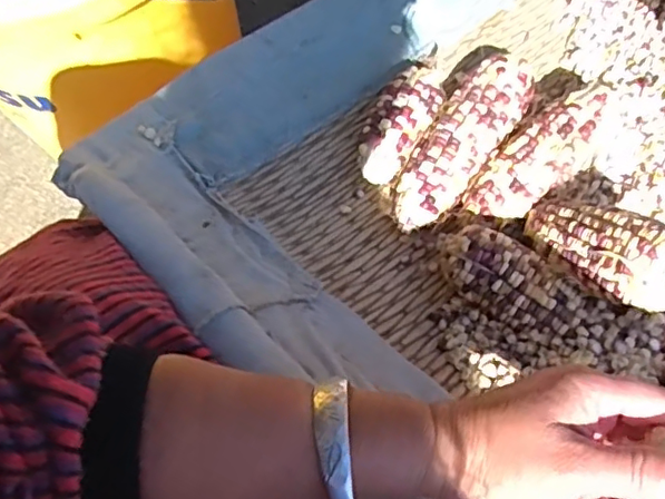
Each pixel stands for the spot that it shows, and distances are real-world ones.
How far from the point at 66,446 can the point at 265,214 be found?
0.870 feet

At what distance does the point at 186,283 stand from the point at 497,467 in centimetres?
21.6

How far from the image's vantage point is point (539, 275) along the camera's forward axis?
0.397 metres

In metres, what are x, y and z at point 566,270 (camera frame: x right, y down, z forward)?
(0.147, 0.013, 0.392)

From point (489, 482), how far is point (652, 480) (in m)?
0.061

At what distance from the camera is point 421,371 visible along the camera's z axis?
38.9cm

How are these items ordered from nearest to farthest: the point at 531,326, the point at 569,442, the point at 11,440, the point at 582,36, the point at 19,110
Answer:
the point at 11,440
the point at 569,442
the point at 531,326
the point at 582,36
the point at 19,110

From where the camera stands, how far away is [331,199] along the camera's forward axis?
477 mm

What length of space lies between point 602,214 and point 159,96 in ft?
1.069

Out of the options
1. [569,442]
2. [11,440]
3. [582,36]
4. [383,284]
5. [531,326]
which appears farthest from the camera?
[582,36]

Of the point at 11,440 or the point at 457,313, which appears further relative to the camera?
the point at 457,313

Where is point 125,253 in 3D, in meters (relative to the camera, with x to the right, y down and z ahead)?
(-0.126, 0.002, 0.397)

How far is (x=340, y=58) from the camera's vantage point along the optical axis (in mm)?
518

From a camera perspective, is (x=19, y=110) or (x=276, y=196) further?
(x=19, y=110)

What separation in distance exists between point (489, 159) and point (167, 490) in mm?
312

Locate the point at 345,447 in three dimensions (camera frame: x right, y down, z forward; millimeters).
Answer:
(5, 77, 247)

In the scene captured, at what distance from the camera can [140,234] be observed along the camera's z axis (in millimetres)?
413

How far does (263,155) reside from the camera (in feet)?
1.594

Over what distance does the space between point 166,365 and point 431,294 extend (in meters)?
0.234

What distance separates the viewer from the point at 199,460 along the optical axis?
0.241 metres

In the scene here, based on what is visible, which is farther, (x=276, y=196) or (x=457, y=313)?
(x=276, y=196)

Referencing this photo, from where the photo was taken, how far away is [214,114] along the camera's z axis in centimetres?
48.8

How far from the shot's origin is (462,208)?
17.46 inches
